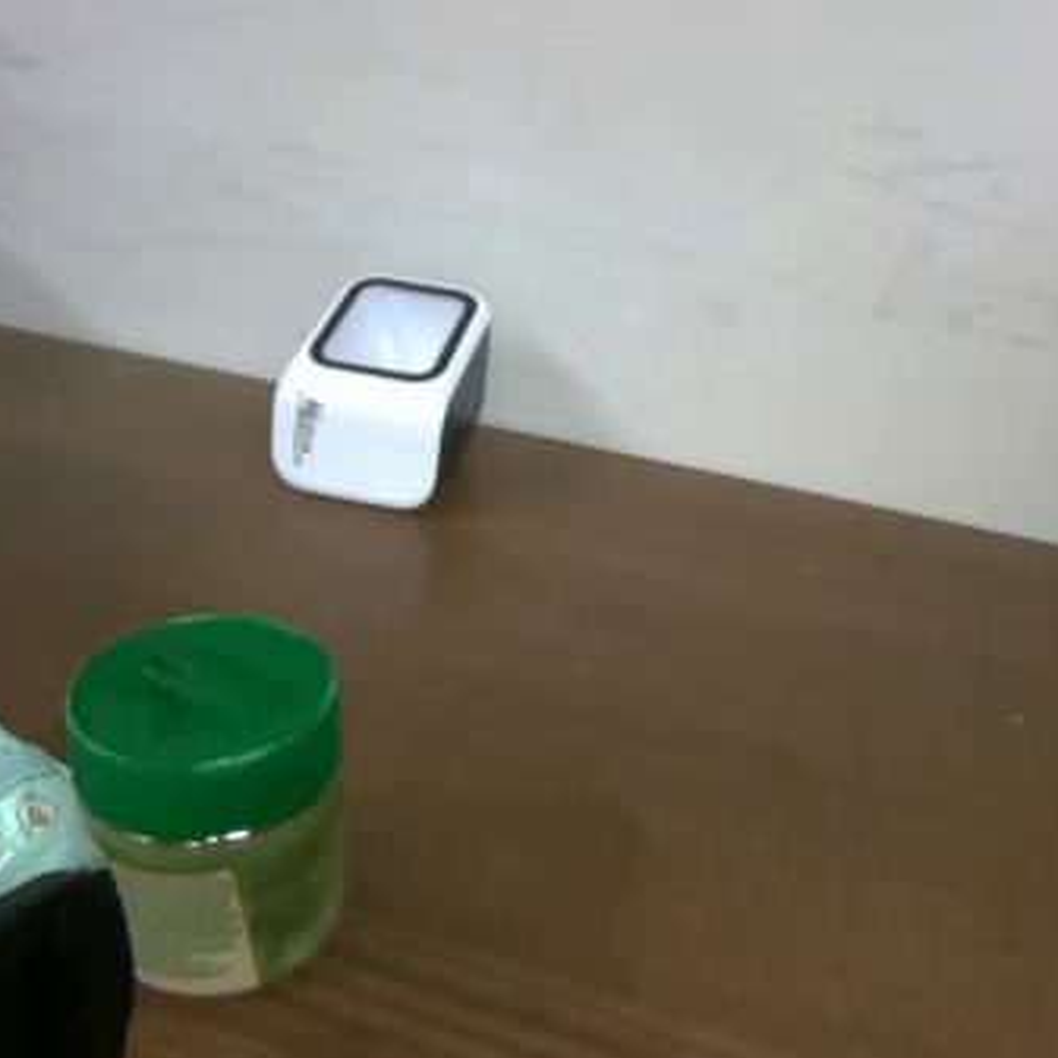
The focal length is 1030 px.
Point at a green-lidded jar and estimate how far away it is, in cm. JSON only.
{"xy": [203, 697], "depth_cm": 25.8}
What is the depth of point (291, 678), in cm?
26.8
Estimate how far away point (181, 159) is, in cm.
62.4
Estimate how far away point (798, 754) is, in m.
0.404
